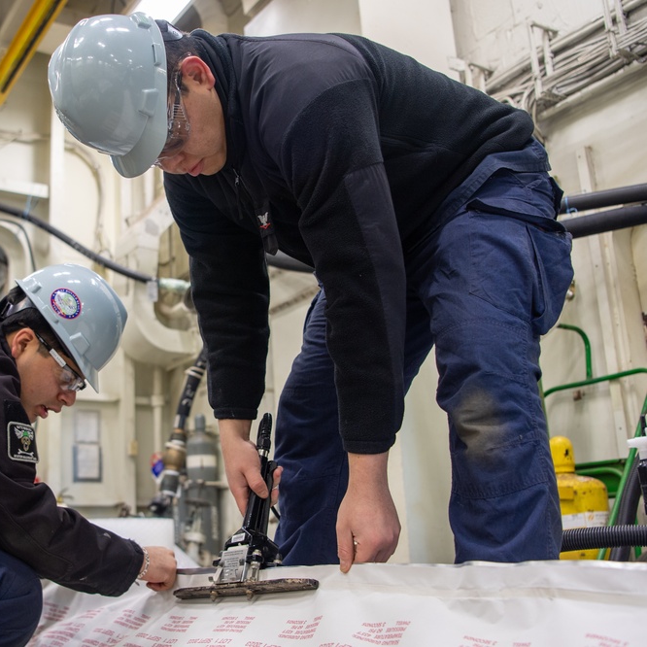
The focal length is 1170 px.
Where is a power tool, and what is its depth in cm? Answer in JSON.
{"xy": [250, 545], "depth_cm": 205.0}
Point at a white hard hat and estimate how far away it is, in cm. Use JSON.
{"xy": [115, 87], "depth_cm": 194.4}
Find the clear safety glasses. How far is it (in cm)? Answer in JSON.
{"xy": [175, 125], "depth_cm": 198.5}
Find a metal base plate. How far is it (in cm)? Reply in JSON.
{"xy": [246, 589], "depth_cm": 190.3}
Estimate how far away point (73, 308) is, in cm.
250.3
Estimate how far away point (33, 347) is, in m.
2.426
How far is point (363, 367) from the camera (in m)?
1.760
